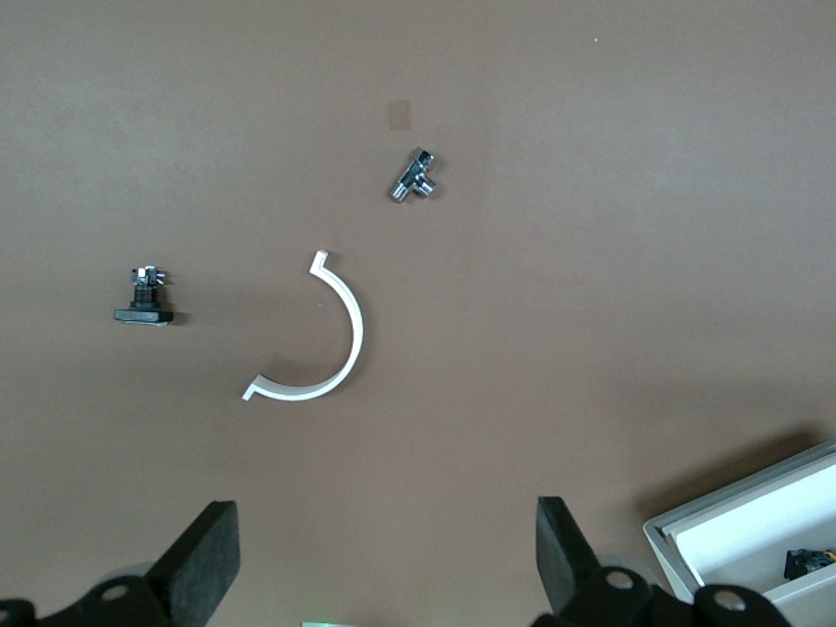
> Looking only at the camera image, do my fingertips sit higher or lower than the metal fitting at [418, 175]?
lower
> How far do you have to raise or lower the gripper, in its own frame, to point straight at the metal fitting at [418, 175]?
7.1 inches up
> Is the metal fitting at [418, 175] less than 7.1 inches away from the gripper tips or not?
nope
